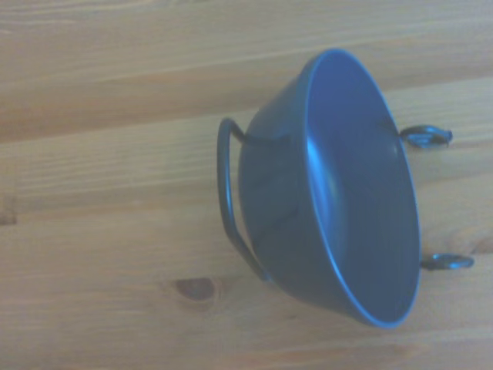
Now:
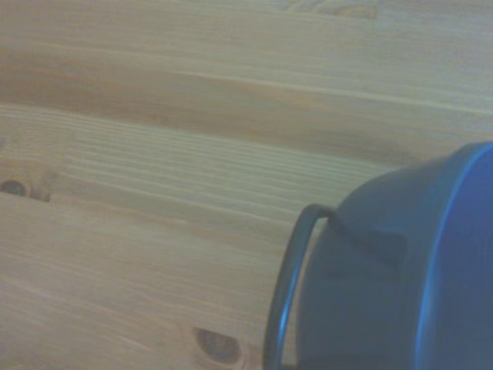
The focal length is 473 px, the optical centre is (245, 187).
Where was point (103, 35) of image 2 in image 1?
[21, 72]
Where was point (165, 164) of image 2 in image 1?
[107, 161]
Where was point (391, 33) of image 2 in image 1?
[256, 8]
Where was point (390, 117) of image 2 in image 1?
[275, 72]
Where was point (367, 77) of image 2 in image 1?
[248, 47]
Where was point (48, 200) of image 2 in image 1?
[14, 222]
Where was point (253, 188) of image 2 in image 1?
[186, 158]
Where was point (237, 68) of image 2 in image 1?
[144, 67]
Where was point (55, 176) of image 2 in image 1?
[15, 200]
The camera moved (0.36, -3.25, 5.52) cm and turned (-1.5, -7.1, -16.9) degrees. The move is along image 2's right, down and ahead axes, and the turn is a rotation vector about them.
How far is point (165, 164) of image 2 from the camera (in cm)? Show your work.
In image 1: (107, 161)
Lens distortion: small
Without the rotation = (107, 161) rotated by (1.5, 7.1, 16.9) degrees = (182, 120)
Parallax in y = 120 - 164 = -44 px
Pixels from centre = 120 - 187 = -67 px
Depth = (focal length * move down - pixels from centre * move ahead) / parallax = (473 * (-3.25) - (-67) * 5.52) / (-44) = (-1537.25 - (-369.84)) / (-44) = -1167.41 / (-44) = 26.5 cm
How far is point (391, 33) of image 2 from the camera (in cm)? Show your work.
In image 1: (256, 8)
Lens distortion: small
Without the rotation = (256, 8) rotated by (1.5, 7.1, 16.9) degrees = (370, 11)
Parallax in y = 11 - 33 = -22 px
Pixels from centre = 11 - 187 = -176 px
Depth = (focal length * move down - pixels from centre * move ahead) / parallax = (473 * (-3.25) - (-176) * 5.52) / (-22) = (-1537.25 - (-971.52)) / (-22) = -565.73 / (-22) = 25.7 cm
